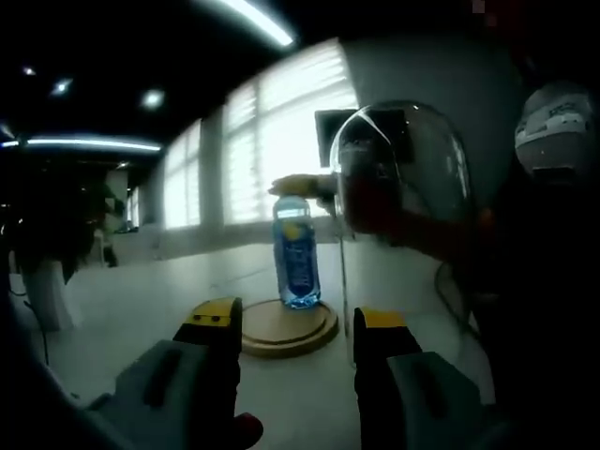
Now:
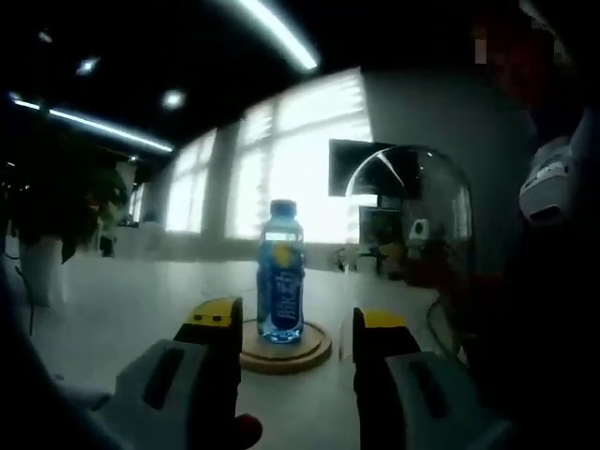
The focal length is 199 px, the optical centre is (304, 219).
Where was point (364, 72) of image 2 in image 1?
[343, 42]
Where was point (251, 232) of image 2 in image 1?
[250, 215]
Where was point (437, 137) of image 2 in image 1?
[425, 98]
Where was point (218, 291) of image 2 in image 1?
[224, 279]
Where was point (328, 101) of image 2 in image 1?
[309, 75]
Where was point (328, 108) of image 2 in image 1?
[310, 81]
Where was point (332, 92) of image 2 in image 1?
[312, 65]
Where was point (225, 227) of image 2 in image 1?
[223, 215]
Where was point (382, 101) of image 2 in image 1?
[364, 68]
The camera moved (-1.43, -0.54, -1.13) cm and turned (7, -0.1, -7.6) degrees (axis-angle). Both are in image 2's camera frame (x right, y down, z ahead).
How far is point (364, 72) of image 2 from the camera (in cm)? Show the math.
In image 1: (343, 42)
Lens distortion: too large to triangulate
Estimated depth ≈ 166.6 cm
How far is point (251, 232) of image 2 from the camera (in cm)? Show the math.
In image 1: (250, 215)
Lens distortion: small
With the camera's turn undone = (250, 215) rotated by (-7, 0.1, 7.6) degrees = (250, 232)
Shift in x = 250 - 251 = -1 px, too small to triangulate
Estimated depth ≈ 220.0 cm
